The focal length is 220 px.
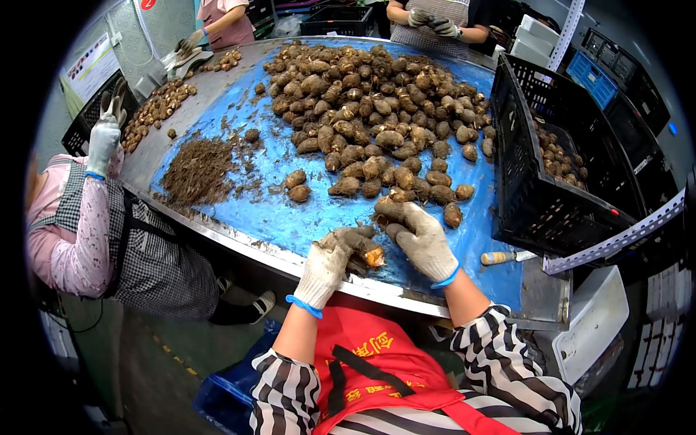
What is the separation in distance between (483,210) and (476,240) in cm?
8.1

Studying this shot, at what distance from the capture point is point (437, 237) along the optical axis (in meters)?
0.30

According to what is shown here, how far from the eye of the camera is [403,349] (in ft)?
1.40

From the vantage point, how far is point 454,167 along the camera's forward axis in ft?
1.71

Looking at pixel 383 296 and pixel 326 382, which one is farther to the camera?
pixel 326 382

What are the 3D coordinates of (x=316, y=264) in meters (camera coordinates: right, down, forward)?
(-0.069, 0.065, 0.320)

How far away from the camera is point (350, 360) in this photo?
43.2cm

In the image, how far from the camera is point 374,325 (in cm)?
45.7

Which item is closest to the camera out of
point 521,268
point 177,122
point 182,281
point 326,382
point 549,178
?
point 549,178

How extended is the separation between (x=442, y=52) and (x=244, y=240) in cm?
108.4

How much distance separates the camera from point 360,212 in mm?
458

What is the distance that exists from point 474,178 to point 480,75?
68.0 cm

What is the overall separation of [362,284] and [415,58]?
922 mm

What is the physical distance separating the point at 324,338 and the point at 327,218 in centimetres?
29.3

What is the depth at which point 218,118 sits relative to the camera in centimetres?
60.6

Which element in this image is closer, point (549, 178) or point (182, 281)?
point (549, 178)

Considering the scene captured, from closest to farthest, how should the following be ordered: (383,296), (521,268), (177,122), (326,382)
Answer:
(383,296) → (521,268) → (326,382) → (177,122)

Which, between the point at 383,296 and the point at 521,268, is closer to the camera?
the point at 383,296

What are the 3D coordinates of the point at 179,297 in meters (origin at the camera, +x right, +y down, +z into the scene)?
(-0.573, 0.242, 0.485)

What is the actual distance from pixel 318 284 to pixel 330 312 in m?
0.24

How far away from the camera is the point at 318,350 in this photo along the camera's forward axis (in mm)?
479

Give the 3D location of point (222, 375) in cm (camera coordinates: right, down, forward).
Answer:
(-49.9, 54.8, 51.9)

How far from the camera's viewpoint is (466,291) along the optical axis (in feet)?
1.02
